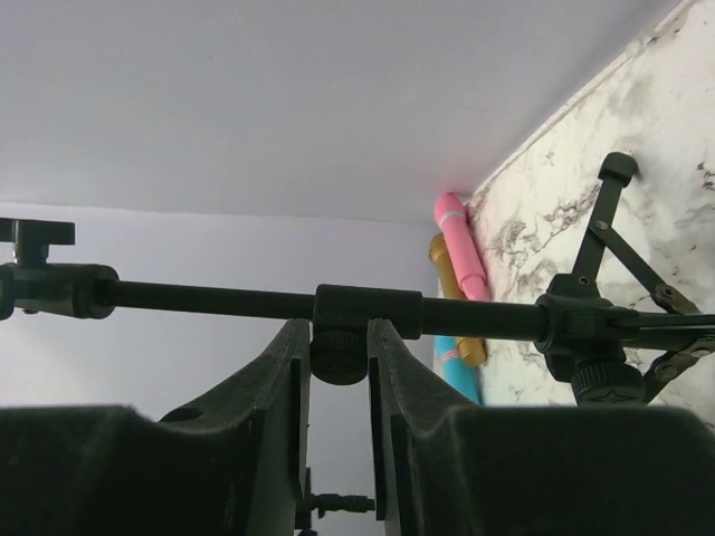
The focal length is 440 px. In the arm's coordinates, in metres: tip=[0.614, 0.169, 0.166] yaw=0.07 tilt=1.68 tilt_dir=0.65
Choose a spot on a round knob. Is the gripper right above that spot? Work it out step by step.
Round knob: pixel (607, 382)
Spot straight below the gripper: (347, 328)
Error right in the picture ~ -0.007 m (measured parallel to the ground, though from here the point appears right of the landing spot)
Error up in the picture ~ -0.003 m
Picture right, in the arm's axes = (cos(yaw), sin(yaw)) = (cos(0.07), sin(0.07)) = (0.998, 0.070)
Picture up, in the arm's axes = (-sin(yaw), cos(yaw)) = (-0.070, 0.998)
Move = error right * picture right + error up * picture up = -0.007 * (0.998, 0.070) + (-0.003) * (-0.070, 0.998) = (-0.007, -0.003) m
New position = tip + move = (0.614, 0.169) + (-0.007, -0.003) = (0.607, 0.166) m
Distance to move = sqrt((-0.007)**2 + (-0.003)**2) = 0.008 m
Lined up (within 0.02 m)? 0.008 < 0.02, so yes
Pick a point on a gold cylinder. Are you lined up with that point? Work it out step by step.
Gold cylinder: pixel (473, 351)
Spot straight below the gripper: (347, 328)
Error right in the picture ~ -0.013 m (measured parallel to the ground, though from here the point appears right of the landing spot)
Error up in the picture ~ 0.332 m (measured parallel to the ground, though from here the point appears below the landing spot)
Picture right, in the arm's axes = (cos(yaw), sin(yaw)) = (cos(0.07), sin(0.07)) = (0.998, 0.070)
Picture up, in the arm's axes = (-sin(yaw), cos(yaw)) = (-0.070, 0.998)
Move = error right * picture right + error up * picture up = -0.013 * (0.998, 0.070) + 0.332 * (-0.070, 0.998) = (-0.036, 0.330) m
New position = tip + move = (0.614, 0.169) + (-0.036, 0.330) = (0.578, 0.499) m
Distance to move = sqrt((-0.036)**2 + 0.330**2) = 0.332 m
Lined up (within 0.02 m)? 0.332 >= 0.02, so no
